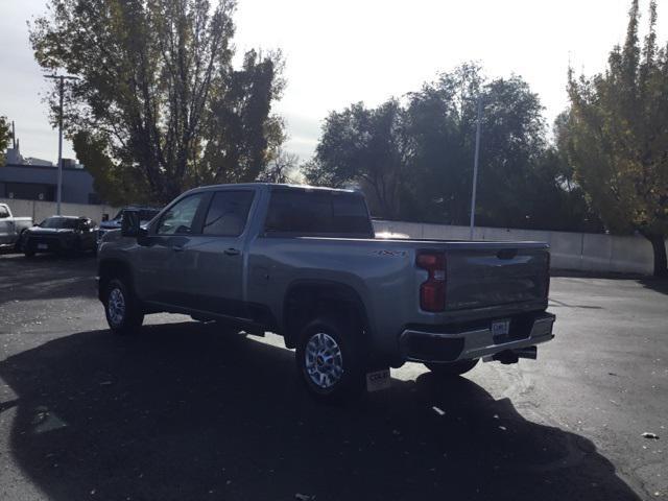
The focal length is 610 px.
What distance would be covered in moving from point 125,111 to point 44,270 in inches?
346

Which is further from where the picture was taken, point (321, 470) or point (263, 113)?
point (263, 113)

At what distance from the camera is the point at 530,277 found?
5.74m

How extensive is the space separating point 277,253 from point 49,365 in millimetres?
2926

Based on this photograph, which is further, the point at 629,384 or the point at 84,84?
the point at 84,84

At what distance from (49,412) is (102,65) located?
20956 mm

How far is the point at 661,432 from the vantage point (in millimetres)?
5207

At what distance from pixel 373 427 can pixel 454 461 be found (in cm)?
90

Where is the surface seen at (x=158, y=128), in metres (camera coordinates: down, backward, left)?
(-5.09, -25.34, 7.36)

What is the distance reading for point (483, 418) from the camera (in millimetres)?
5469

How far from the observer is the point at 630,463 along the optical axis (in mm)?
4496

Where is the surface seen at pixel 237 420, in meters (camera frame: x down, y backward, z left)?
(1.44, -5.14, 0.82)

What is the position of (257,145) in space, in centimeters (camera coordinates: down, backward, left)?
(-464, -2683, 340)

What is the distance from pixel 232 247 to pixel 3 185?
172 feet

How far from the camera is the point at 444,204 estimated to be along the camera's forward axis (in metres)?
46.0

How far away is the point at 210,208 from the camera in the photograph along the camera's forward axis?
716cm

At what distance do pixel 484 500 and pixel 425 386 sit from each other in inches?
105

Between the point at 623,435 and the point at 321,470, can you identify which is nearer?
the point at 321,470

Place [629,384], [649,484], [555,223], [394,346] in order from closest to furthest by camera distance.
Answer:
[649,484] → [394,346] → [629,384] → [555,223]

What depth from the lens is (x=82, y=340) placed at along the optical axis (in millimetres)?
8070

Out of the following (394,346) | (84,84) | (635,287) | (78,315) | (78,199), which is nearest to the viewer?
(394,346)

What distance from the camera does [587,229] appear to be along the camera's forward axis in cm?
3628

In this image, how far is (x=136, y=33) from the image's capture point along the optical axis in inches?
902
